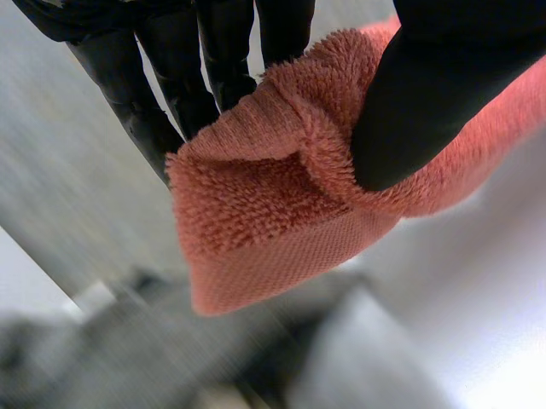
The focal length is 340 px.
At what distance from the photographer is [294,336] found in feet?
0.884

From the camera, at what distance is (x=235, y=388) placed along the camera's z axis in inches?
8.68

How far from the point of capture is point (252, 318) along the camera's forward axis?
0.264 m

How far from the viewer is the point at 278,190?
0.105 meters

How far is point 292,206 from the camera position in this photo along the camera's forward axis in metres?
0.106

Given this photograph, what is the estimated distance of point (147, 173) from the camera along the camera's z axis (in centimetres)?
59.5

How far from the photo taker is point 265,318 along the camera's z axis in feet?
0.879

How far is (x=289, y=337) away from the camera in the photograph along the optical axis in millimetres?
267
